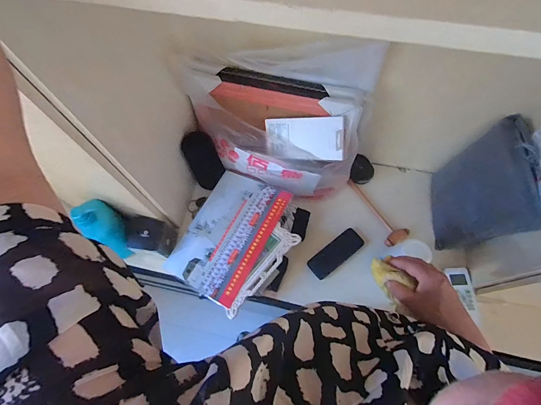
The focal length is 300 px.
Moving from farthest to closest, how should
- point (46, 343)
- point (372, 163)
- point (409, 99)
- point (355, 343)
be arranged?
1. point (372, 163)
2. point (409, 99)
3. point (355, 343)
4. point (46, 343)

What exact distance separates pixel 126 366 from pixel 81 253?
2.59 inches

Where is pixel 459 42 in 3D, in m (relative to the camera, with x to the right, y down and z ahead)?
(0.124, -0.105, 0.195)

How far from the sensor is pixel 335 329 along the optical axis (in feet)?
0.805

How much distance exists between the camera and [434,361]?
229 millimetres

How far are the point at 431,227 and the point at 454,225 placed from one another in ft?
0.222

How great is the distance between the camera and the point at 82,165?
1.834ft

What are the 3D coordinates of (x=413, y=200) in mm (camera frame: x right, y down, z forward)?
(386, -6, 802)

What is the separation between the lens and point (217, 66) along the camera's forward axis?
649mm

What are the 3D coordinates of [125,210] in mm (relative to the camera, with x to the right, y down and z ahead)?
(-335, 18, 684)

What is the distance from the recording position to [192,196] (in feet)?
2.698

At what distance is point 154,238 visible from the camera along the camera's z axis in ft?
2.345

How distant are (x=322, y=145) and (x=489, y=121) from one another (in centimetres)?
31.8

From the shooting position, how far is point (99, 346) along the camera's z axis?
0.481ft

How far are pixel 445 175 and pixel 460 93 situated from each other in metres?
0.213

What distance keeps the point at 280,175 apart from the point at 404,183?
0.364 metres

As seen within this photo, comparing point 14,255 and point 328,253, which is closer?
point 14,255

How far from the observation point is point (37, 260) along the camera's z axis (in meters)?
0.148

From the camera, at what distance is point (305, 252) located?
2.460 ft

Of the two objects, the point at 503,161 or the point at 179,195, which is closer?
the point at 503,161

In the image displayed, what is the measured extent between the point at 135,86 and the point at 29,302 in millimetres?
555

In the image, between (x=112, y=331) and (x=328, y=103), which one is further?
(x=328, y=103)

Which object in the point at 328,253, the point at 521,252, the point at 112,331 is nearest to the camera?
the point at 112,331
